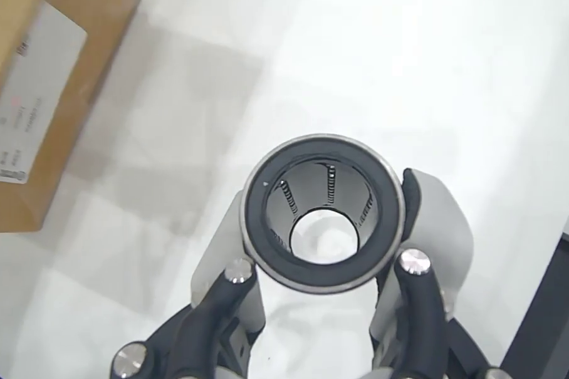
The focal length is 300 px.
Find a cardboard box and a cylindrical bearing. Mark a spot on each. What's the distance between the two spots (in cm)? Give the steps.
Cardboard box: at (31, 5), depth ≈ 9.0 cm
Cylindrical bearing: at (314, 172), depth ≈ 10.6 cm
Gap in the image plane ≈ 10.9 cm
Depth gap = 10.6 - 9.0 = 1.6 cm
Distance = √(gap in the image plane² + depth gap²) = √(10.9² + 1.6²) = 11.0 cm
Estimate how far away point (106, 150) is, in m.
0.248
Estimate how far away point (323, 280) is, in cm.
8.6
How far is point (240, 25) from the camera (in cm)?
24.6
